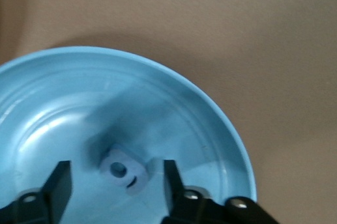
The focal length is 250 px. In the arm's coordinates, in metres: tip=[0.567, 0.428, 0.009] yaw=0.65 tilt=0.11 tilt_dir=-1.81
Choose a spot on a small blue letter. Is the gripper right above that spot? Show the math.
Small blue letter: at (122, 170)
Going straight down, the gripper lands at: (116, 171)
Offset right in the picture ≈ 0.003 m
Offset up in the picture ≈ -0.001 m
Picture right, in the arm's axes = (cos(yaw), sin(yaw)) = (cos(0.65), sin(0.65)) = (0.796, 0.605)
Picture up, in the arm's axes = (-sin(yaw), cos(yaw)) = (-0.605, 0.796)
Move = offset right · picture right + offset up · picture up = 0.003 · (0.796, 0.605) + (-0.001) · (-0.605, 0.796) = (0.003, 0.001) m
Goal = tip + move = (0.567, 0.428) + (0.003, 0.001) = (0.570, 0.429) m
Distance to move = √(0.003² + 0.001²) = 0.003 m
Lined up (within 0.02 m)? 0.003 < 0.02, so yes
